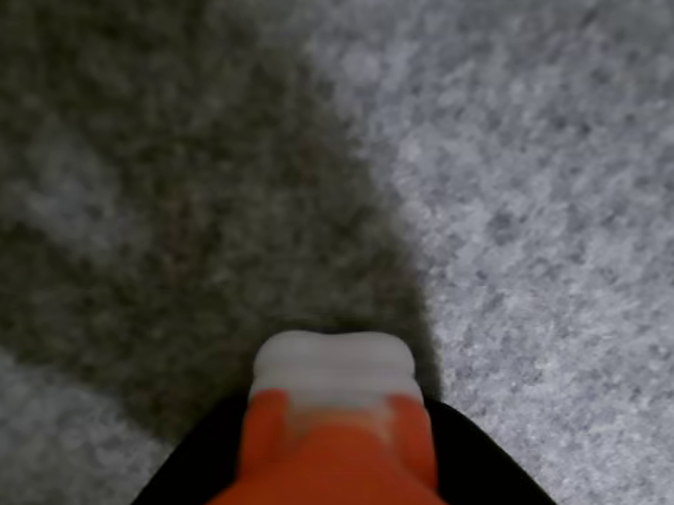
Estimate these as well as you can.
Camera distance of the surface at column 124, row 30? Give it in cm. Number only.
7.4
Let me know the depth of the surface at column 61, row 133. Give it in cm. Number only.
7.8
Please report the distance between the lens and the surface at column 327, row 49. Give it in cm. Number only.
8.0
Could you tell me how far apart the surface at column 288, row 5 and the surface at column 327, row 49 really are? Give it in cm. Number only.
1.1
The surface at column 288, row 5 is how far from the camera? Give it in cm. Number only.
7.6
